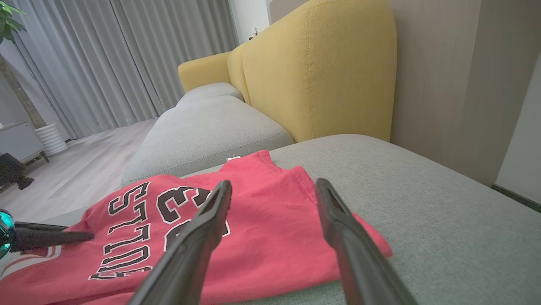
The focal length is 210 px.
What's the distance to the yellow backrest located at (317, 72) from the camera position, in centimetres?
54.7 centimetres
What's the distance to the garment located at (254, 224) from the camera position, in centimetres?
23.5 centimetres
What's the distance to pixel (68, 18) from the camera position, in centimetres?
255.9 centimetres
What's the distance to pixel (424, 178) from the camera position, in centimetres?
29.3 centimetres
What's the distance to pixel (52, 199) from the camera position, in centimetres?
137.8 centimetres
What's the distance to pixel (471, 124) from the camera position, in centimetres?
51.3 centimetres
